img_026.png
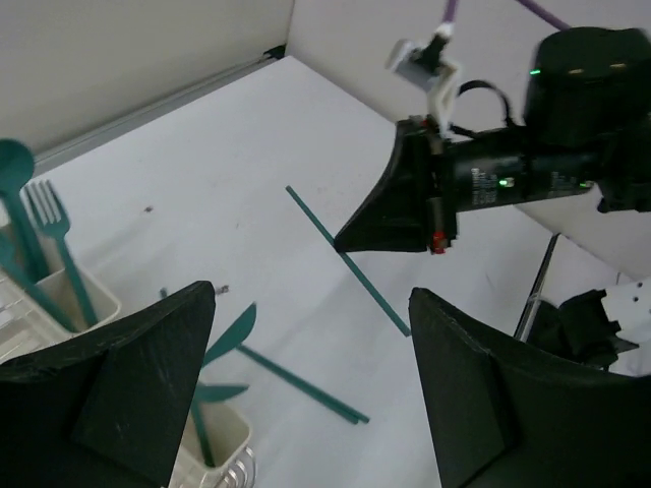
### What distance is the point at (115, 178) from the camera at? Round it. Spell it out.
Sixty centimetres.

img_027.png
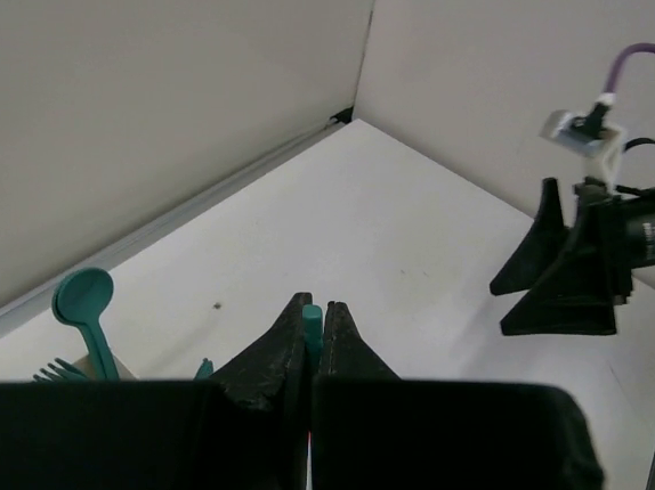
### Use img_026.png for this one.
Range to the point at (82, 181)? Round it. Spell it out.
Fifty-eight centimetres.

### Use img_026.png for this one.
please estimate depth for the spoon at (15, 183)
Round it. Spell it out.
Thirty-two centimetres.

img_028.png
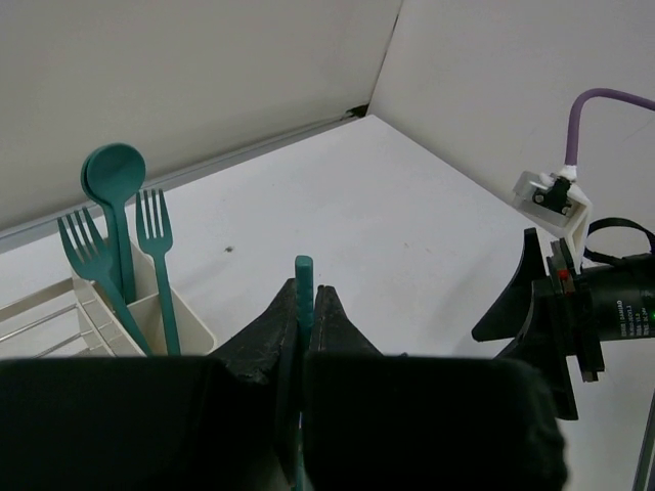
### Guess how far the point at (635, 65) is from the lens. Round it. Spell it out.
Fifty-nine centimetres.

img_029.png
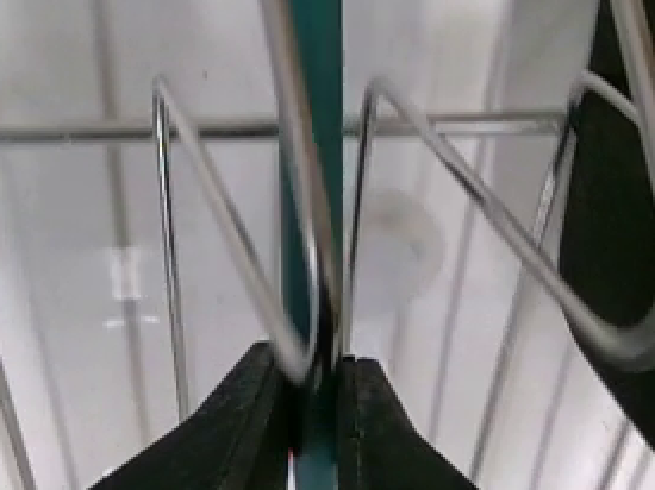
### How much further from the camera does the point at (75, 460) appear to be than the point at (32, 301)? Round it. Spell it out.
Three centimetres.

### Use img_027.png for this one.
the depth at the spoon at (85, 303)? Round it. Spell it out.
Thirty-three centimetres.

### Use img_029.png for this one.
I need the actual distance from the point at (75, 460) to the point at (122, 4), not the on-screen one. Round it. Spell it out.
Twelve centimetres.

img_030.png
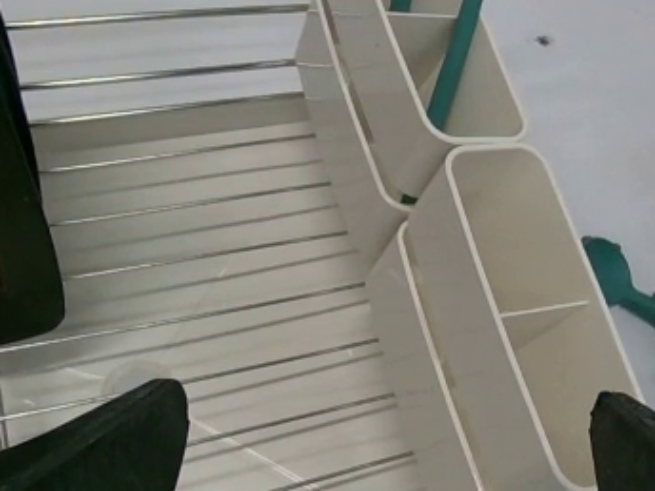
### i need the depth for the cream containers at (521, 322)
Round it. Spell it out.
Twenty-six centimetres.

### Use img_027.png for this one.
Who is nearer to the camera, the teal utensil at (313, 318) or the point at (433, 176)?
The teal utensil at (313, 318).

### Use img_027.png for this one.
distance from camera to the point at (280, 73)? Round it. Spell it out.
Seventy-three centimetres.

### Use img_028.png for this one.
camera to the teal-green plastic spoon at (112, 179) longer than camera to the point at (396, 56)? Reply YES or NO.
NO.

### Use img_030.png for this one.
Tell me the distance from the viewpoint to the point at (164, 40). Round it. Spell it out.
Forty-nine centimetres.

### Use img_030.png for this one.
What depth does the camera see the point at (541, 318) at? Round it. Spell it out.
Twenty-six centimetres.

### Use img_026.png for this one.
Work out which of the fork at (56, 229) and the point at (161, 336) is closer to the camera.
The point at (161, 336).

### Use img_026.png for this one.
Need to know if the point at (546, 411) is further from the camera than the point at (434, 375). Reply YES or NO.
NO.

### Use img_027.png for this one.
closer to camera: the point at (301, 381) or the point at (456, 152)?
The point at (301, 381).

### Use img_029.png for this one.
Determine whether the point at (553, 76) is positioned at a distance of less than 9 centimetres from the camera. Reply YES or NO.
NO.

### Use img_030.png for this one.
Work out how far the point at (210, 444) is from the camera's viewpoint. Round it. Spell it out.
Thirty-seven centimetres.

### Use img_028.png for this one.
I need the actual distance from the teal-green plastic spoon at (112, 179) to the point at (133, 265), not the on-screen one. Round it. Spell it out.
Seven centimetres.

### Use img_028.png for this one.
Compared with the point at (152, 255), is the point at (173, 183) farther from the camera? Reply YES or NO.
YES.

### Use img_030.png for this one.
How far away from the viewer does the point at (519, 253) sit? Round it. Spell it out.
Twenty-nine centimetres.

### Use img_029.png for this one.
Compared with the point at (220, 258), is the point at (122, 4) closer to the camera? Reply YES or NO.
YES.

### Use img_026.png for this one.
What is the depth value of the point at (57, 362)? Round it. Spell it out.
Seven centimetres.

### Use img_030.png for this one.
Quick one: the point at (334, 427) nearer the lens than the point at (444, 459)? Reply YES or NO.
NO.

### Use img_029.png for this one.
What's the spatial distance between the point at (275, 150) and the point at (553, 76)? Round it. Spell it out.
Five centimetres.

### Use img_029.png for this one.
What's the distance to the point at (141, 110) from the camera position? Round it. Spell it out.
Seventeen centimetres.

